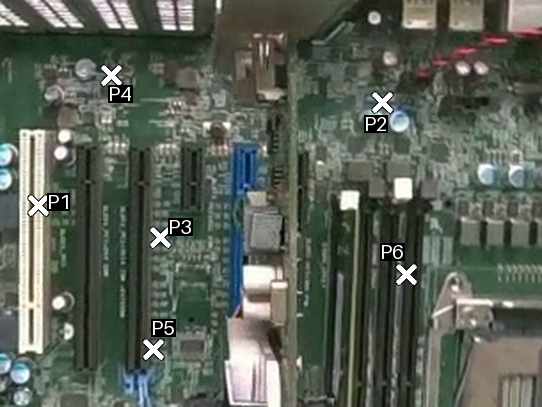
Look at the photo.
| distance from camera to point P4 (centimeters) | 27 |
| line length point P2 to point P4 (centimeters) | 11 |
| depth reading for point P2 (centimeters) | 28 |
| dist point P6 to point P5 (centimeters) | 11 |
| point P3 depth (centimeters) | 28 |
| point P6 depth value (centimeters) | 28 |
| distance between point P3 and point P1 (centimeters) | 5 |
